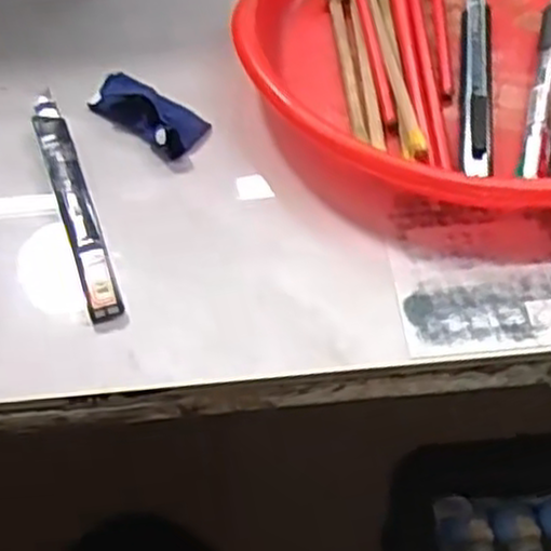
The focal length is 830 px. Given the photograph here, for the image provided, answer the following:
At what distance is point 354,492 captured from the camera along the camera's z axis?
0.923m

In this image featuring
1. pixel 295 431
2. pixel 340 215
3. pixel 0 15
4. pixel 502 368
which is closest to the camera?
pixel 502 368

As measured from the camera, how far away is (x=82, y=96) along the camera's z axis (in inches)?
16.76

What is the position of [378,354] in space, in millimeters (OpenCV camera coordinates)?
(42, 32, 336)

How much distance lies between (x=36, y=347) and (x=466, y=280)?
0.185 metres

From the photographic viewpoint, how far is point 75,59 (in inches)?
17.77

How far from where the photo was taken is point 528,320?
1.141 ft

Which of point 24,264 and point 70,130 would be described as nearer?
point 24,264

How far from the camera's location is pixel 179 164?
0.405 meters

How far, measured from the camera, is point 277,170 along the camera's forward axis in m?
0.410

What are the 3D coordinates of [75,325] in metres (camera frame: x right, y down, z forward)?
(-0.084, 0.021, 0.347)

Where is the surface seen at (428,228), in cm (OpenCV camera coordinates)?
(6.9, -2.1, 37.9)

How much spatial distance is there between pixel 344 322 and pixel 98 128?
165 millimetres

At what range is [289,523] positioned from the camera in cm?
95.4

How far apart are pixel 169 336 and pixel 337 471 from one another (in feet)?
2.011

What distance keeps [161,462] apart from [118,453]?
0.050 metres

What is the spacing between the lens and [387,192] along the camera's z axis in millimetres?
377

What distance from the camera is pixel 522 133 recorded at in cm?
39.8

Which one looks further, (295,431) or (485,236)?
(295,431)

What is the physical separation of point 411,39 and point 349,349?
19.2 cm

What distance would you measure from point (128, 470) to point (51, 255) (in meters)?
0.624

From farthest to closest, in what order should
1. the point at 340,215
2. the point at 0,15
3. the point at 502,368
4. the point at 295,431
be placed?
the point at 295,431 → the point at 0,15 → the point at 340,215 → the point at 502,368

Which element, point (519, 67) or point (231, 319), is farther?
point (519, 67)
